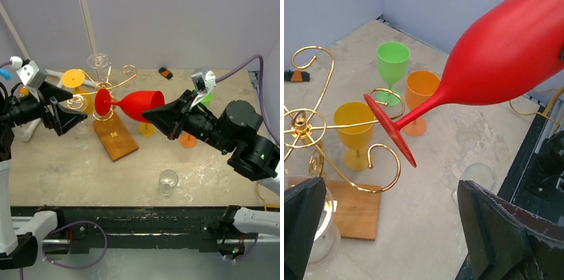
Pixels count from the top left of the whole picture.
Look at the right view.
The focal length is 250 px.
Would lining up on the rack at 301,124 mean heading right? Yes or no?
No
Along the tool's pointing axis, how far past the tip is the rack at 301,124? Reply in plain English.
Along the gripper's pointing direction, the rack at 301,124 lies ahead of the fingertips by 12.3cm.
